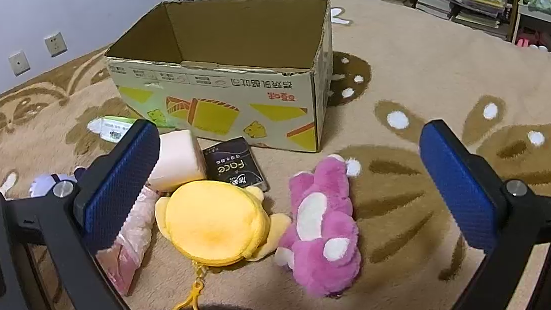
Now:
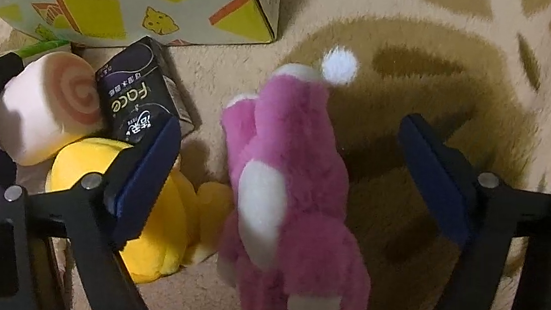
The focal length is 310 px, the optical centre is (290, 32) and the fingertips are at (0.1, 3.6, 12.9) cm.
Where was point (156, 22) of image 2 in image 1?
[254, 130]
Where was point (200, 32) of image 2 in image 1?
[278, 140]
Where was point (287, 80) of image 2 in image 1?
[332, 161]
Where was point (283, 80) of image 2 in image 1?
[330, 160]
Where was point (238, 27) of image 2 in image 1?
[301, 141]
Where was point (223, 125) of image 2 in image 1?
[290, 185]
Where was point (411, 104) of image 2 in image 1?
[388, 186]
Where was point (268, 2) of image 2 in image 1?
[319, 131]
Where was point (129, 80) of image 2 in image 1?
[231, 157]
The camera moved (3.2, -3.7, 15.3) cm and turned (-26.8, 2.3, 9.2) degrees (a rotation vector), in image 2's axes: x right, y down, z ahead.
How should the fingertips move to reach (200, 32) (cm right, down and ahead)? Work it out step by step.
Same point in image 1: (278, 140)
Lens distortion: small
With the camera's turn undone = (278, 140) rotated by (26.8, -2.3, -9.2) degrees = (271, -7)
Disparity in x = 271 - 200 = 71 px
Pixels from centre = 271 - 290 = -19 px
Depth = (focal length · move right - pixels from centre · move ahead) / disparity = (310 · 3.2 - (-19) · 15.3) / 71 = (992 - (-290.7)) / 71 = 1282.7 / 71 = 18.1 cm
Right of the camera ≈ -5.4 cm
Down from the camera ≈ 0.0 cm
From the fingertips = (right, down, depth) - fingertips = (-5.4, 0.0, 18.1) - (0.1, 3.6, 12.9) = (-5.5, -3.6, 5.2) cm
Between the fingers? no
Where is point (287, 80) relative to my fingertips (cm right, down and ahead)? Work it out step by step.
Same point in image 1: (332, 161)
Lens distortion: too large to triangulate
Depth ≈ 11.4 cm
Right of the camera = (x - centre x) · depth / focal length = (287 - 290) · 11.4 / 310 = -0.1 cm
Down from the camera = (y - centre y) · depth / focal length = (80 - 32) · 11.4 / 310 = 1.8 cm
From the fingertips = (right, down, depth) - fingertips = (-0.1, 1.8, 11.4) - (0.1, 3.6, 12.9) = (-0.2, -1.8, -1.5) cm
Between the fingers? no
